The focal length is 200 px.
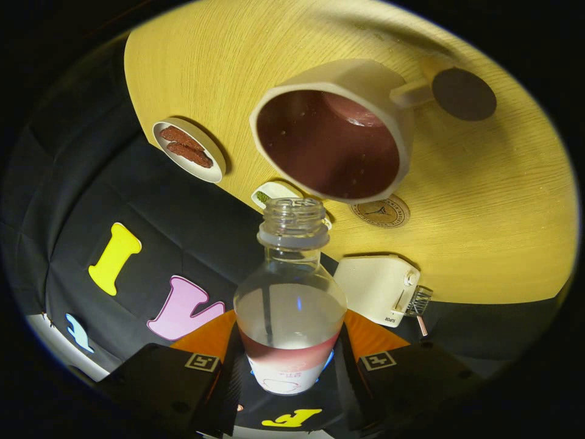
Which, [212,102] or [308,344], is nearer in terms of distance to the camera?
[308,344]

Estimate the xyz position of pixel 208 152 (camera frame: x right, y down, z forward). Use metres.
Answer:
(-0.157, -0.145, 0.332)

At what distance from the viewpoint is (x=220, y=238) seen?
61.0 cm

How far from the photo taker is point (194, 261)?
22.63 inches

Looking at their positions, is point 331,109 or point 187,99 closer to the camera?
point 331,109

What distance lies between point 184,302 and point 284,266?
2.067ft

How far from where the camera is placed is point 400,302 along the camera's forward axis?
1.009 feet

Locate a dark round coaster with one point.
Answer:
(464, 94)

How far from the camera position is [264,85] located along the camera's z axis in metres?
0.172

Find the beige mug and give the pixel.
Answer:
(378, 92)

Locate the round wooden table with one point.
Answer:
(493, 231)

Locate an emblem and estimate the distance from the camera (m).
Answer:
(380,211), 0.267 m

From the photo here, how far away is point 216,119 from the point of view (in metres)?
0.261

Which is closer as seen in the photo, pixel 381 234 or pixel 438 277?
pixel 381 234

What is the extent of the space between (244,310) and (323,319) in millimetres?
42

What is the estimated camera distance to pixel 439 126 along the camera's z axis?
0.113 metres

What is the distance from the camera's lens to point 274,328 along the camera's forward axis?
0.086m

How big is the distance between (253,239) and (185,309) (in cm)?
36.4

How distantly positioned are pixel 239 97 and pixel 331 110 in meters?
0.141

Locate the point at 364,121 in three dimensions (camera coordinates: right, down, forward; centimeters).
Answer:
(5.8, -9.3, 13.7)

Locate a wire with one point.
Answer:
(421, 300)

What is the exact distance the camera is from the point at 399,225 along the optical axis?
284mm
